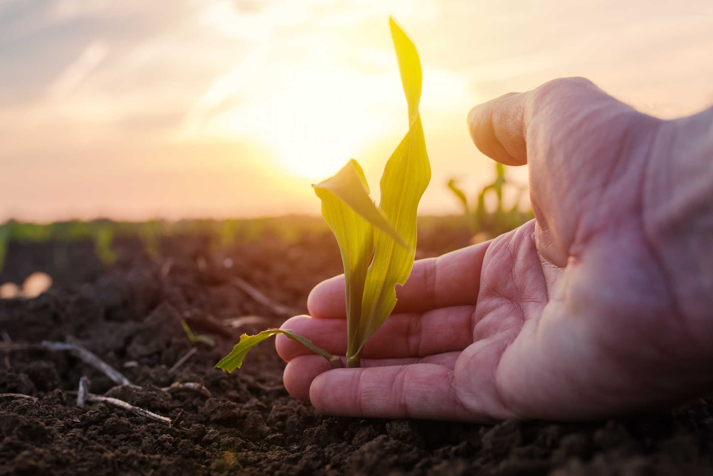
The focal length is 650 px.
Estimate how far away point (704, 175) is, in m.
0.209
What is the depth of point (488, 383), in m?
0.243
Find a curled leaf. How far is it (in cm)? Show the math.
Position in the image: (259, 337)
Edge pixels: (215, 365), (338, 358)
Span in pixels = √((338 − 215)² + (365 − 358)²) = 123 px
Actual span ≈ 5.3 cm
Distance = focal length × actual span ÷ span in pixels = 650 × 5.3 ÷ 123 = 28.0 cm
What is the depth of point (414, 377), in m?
0.261
